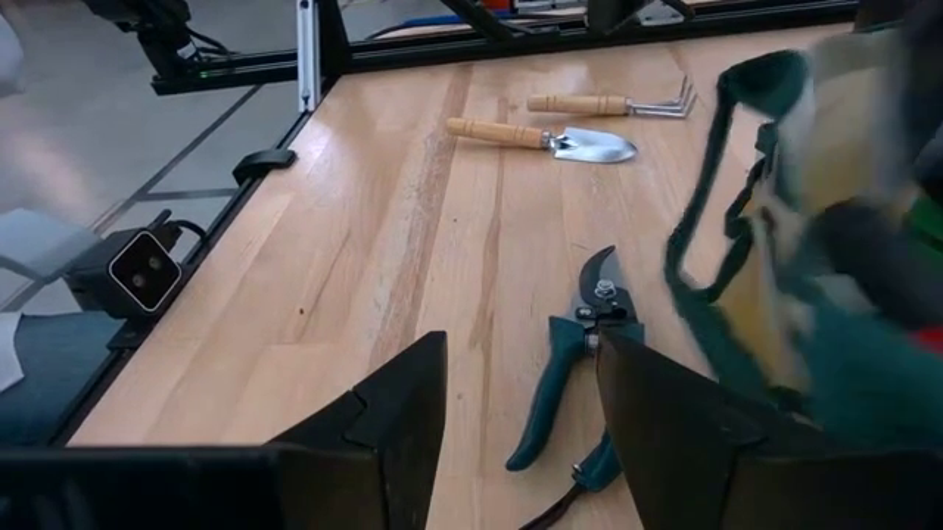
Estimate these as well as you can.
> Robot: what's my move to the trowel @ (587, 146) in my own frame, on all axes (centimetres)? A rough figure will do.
right 9 centimetres; up 1 centimetre; forward 33 centimetres
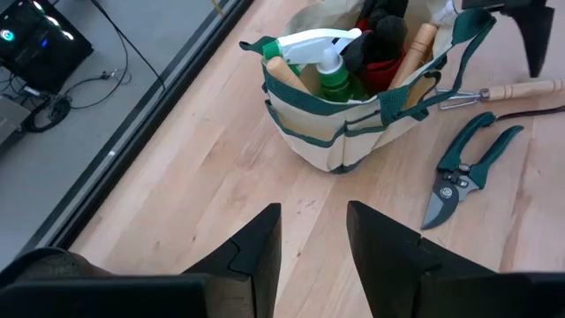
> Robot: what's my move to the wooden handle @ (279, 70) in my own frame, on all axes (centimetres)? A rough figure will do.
left 2 centimetres; up 4 centimetres; forward 18 centimetres
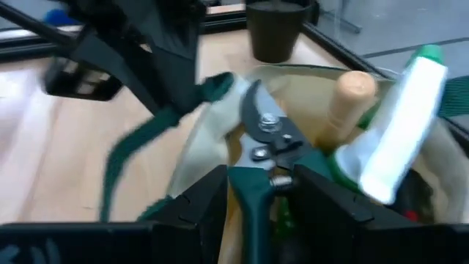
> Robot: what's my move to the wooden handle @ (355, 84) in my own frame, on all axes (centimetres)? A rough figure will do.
right 4 centimetres; up 4 centimetres; forward 1 centimetre
